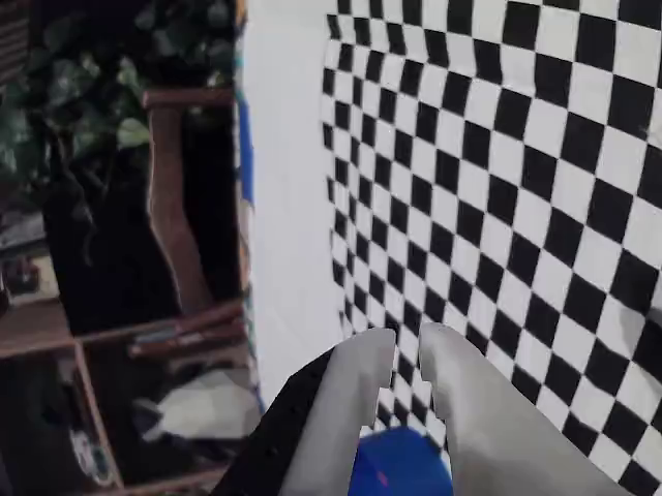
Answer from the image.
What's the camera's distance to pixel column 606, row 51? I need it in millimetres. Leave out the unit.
175
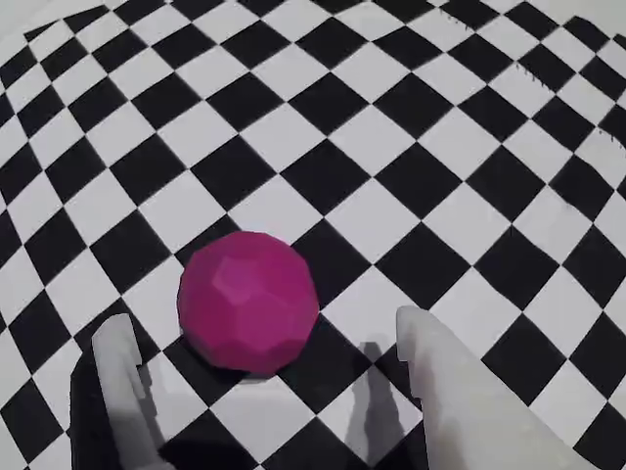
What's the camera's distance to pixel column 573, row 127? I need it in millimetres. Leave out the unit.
176
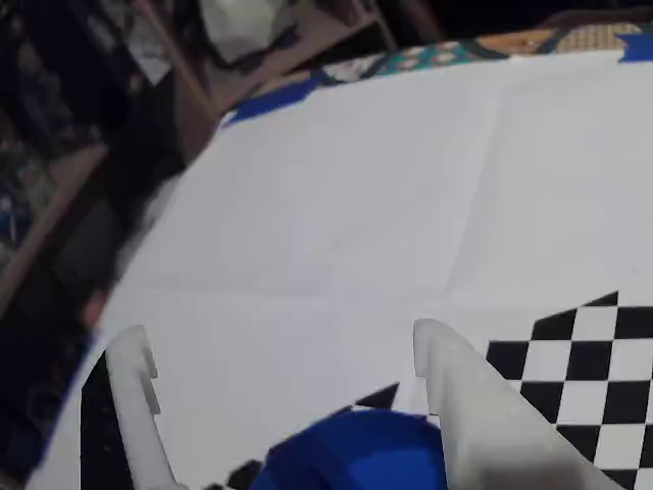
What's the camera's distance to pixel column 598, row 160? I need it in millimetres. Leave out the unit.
297
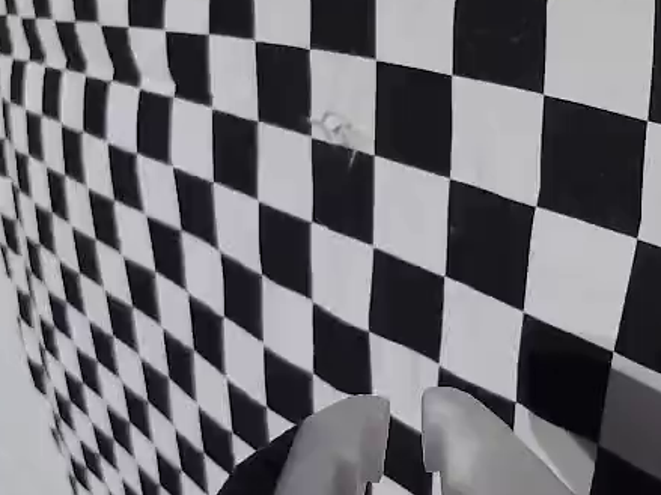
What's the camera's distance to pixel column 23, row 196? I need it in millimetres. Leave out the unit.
341
